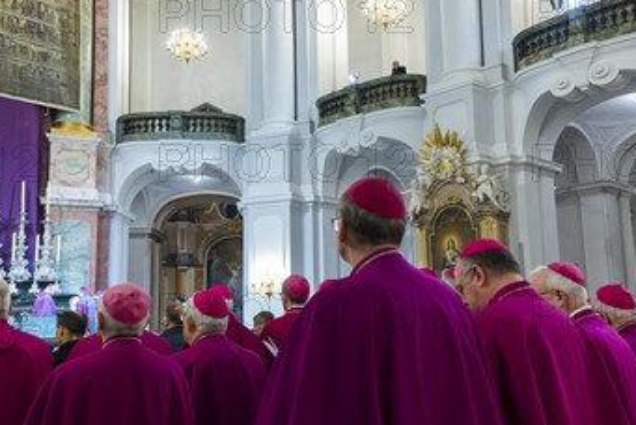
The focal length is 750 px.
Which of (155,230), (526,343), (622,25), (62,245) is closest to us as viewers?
(526,343)

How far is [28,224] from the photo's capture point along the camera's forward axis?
15.9 m

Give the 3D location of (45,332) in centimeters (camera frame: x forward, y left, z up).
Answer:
(1319, 475, -210)

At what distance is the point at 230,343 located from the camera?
3940 mm

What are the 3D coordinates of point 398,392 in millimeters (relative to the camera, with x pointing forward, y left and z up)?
(2203, -238, -533)

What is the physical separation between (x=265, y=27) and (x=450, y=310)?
1578 cm

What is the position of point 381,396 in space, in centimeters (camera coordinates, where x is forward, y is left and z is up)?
(222, -19, -55)

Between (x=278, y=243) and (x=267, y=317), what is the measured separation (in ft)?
28.1

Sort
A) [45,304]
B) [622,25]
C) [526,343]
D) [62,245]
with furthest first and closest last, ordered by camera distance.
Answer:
[62,245], [45,304], [622,25], [526,343]

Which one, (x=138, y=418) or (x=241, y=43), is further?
(x=241, y=43)

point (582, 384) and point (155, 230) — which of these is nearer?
point (582, 384)

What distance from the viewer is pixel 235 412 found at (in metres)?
3.77

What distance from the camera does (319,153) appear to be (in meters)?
16.4

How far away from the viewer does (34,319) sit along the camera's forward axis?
524 inches

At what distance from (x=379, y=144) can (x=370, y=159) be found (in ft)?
6.69

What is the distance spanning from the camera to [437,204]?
42.6 ft

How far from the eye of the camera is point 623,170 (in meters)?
16.3

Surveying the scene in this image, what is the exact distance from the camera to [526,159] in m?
12.8

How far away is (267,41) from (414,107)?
436 cm

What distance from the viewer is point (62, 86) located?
55.3 feet

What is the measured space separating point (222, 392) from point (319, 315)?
1.68 m

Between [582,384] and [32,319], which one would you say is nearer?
[582,384]

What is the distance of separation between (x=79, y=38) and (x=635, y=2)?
11905mm
